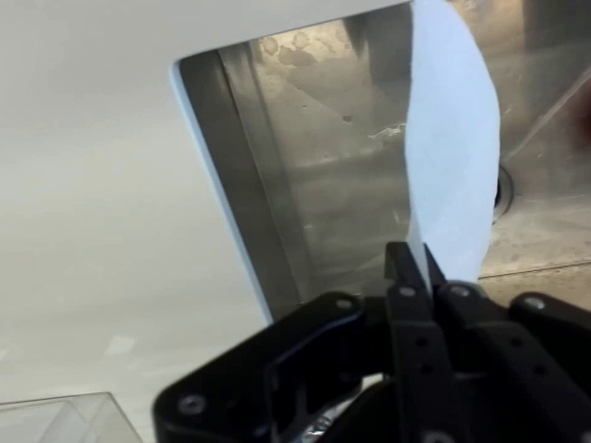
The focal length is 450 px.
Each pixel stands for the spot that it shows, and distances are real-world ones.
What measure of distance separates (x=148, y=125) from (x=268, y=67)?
19.4cm

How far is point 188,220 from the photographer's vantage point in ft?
1.62

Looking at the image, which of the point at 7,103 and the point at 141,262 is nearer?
the point at 7,103

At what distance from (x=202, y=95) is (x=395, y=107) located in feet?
0.80

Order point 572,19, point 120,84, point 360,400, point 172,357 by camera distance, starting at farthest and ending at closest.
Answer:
point 172,357, point 572,19, point 120,84, point 360,400

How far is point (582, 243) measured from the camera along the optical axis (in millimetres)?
633

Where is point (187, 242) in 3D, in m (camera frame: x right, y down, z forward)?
(-0.119, 0.024, 0.507)

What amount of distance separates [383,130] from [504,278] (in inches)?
11.98

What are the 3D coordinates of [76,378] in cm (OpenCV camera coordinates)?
(-30.3, 21.8, 64.6)

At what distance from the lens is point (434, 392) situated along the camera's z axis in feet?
0.26

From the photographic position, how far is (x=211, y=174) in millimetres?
469

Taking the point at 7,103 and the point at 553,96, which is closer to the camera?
the point at 7,103

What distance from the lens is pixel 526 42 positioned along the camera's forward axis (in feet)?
1.69

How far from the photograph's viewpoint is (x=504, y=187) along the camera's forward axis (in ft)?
2.00

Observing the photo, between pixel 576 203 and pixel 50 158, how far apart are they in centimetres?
65.1

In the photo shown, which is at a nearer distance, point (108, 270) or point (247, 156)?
point (108, 270)

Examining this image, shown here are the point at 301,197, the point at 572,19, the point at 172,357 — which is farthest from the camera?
the point at 301,197

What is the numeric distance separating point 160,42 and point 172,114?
0.209ft

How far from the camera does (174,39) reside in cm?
39.8

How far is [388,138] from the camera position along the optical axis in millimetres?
597

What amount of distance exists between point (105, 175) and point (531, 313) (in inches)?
17.62

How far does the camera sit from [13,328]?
1.989ft

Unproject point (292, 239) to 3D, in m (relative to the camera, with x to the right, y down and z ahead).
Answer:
(-0.004, 0.028, 0.690)
